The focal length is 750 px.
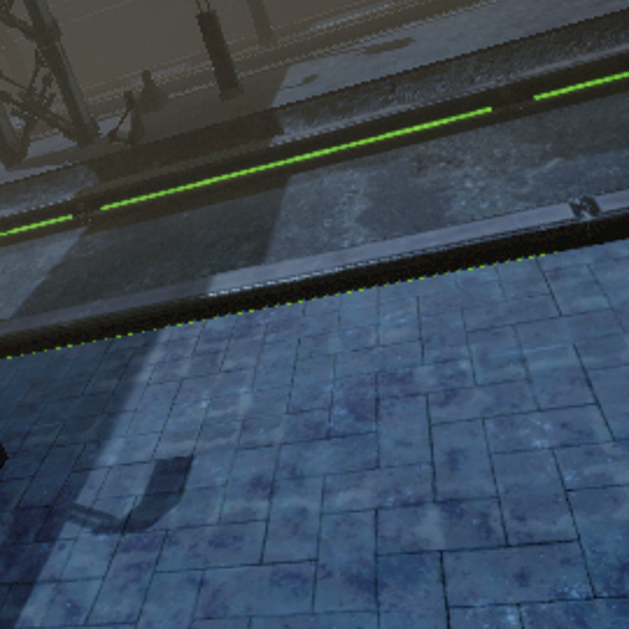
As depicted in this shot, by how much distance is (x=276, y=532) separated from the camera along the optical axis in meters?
5.92

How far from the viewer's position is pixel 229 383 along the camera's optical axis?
7.78m

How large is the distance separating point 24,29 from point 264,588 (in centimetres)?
1780

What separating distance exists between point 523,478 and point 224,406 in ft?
9.33

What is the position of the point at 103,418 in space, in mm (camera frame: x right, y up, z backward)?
(-2238, -1051, -7828)

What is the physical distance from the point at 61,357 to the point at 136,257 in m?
5.65

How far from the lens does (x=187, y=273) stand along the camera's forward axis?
13247 millimetres

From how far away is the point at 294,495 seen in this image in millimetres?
6200

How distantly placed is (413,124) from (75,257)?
25.6 feet

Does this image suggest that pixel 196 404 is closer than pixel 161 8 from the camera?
Yes

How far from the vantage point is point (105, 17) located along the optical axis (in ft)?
100

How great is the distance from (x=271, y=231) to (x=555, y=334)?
7524mm

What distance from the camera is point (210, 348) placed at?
8.48 meters

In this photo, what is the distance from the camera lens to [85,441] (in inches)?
297

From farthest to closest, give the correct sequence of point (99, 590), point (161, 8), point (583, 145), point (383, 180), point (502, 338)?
point (161, 8) > point (383, 180) > point (583, 145) > point (502, 338) > point (99, 590)

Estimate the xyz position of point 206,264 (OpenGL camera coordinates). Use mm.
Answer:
(-2016, 933, -13371)

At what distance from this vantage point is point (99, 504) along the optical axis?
668cm

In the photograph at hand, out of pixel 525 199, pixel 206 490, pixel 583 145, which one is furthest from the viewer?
pixel 583 145

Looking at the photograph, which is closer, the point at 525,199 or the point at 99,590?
the point at 99,590

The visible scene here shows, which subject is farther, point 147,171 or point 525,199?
point 147,171

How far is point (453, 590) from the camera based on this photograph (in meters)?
5.17

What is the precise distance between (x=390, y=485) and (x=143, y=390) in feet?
10.4

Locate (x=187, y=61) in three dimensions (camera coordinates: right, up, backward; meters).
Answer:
(-5.36, 10.57, -29.54)
